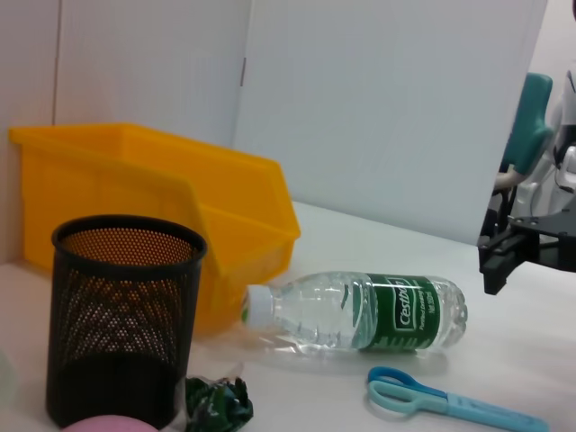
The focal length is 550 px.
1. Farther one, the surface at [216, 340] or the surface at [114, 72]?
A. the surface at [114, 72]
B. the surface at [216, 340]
A. the surface at [114, 72]
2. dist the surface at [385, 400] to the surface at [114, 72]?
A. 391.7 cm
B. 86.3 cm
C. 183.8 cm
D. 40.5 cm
D. 40.5 cm
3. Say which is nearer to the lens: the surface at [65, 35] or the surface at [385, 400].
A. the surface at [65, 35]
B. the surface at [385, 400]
B. the surface at [385, 400]
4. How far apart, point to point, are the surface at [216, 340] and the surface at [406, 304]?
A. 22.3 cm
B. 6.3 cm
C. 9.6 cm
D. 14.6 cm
D. 14.6 cm
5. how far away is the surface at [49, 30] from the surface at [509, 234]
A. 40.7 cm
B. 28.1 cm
A. 40.7 cm
